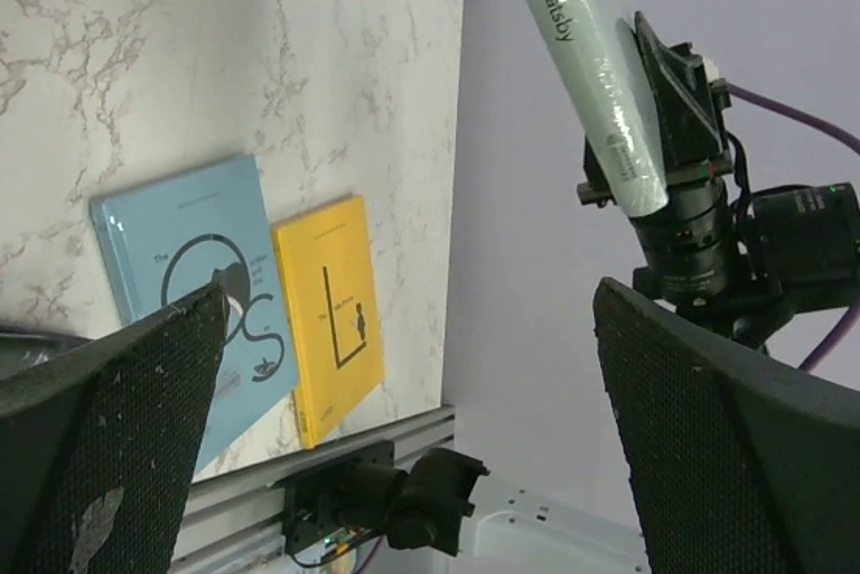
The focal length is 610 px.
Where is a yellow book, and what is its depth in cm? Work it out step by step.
Position in the image: (321, 246)
Edge pixels: (318, 210), (344, 415)
Apparent size = √((344 - 318)² + (415 - 210)²) = 207 px
Physical size ≈ 21.4 cm
Depth = focal length · physical size / apparent size = 610 · 21.4 / 207 = 63.1 cm
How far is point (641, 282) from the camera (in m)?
0.41
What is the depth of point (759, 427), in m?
0.08
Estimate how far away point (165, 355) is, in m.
0.11
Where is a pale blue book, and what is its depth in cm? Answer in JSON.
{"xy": [176, 234], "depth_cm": 43.1}
